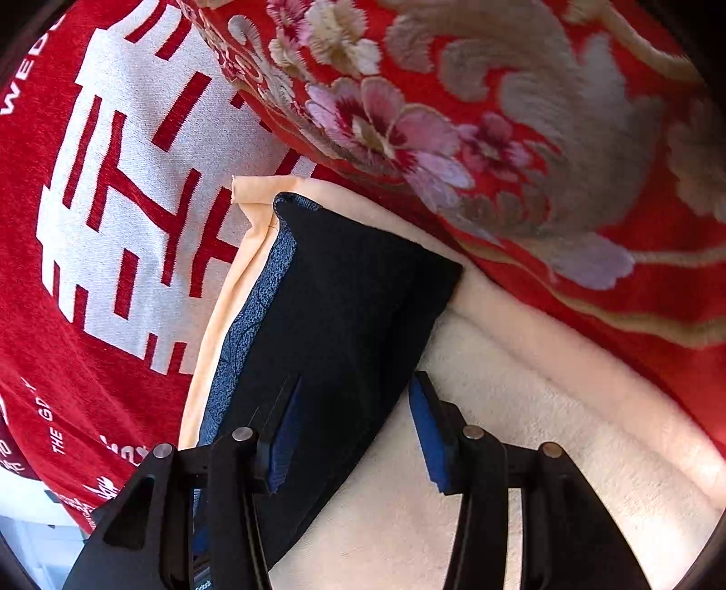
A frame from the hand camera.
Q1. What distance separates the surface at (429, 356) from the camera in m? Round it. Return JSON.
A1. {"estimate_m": 0.12}

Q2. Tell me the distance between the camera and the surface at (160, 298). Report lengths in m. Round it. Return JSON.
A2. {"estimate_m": 0.23}

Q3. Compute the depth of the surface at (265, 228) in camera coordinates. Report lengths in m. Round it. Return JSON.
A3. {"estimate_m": 0.23}

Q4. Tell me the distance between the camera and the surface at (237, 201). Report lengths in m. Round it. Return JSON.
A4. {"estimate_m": 0.21}

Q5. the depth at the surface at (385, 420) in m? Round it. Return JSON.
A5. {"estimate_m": 0.12}

